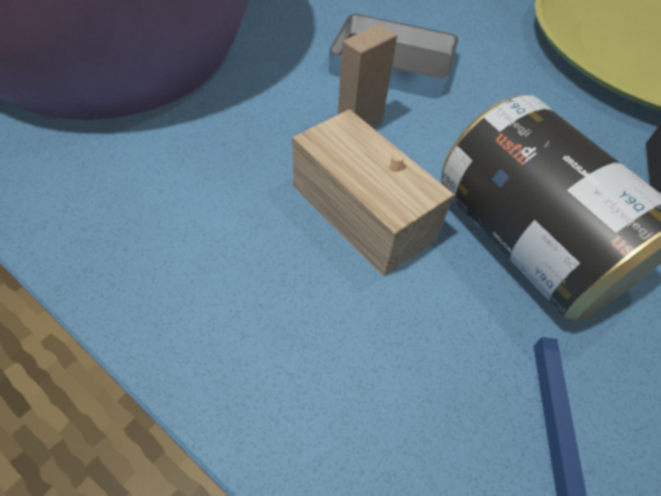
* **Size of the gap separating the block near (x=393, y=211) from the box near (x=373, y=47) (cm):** 1.7
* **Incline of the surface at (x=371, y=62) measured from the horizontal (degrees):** 90
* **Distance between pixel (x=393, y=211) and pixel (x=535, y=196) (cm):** 7.0
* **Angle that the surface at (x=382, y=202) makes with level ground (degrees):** 0
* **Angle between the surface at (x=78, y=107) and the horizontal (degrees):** 61
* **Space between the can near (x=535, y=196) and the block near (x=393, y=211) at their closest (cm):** 1.0
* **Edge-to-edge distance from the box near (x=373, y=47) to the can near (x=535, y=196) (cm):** 7.5
